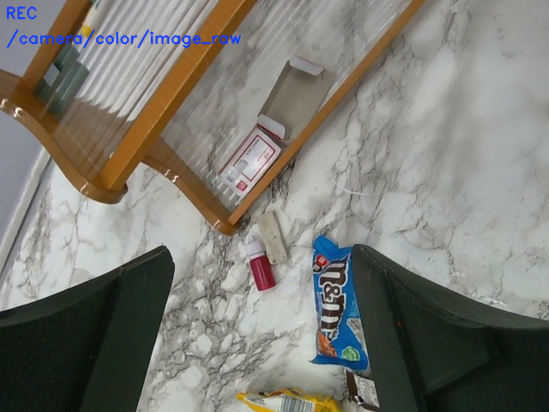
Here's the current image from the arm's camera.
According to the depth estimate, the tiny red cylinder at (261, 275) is 0.35 meters from the camera.
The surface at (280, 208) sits 0.36 meters from the camera.
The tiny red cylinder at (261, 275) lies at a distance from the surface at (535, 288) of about 0.24 meters.
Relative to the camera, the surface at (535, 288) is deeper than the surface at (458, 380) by 0.22 meters.
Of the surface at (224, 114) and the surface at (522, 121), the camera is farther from the surface at (224, 114).
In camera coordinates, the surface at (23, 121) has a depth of 0.25 meters.
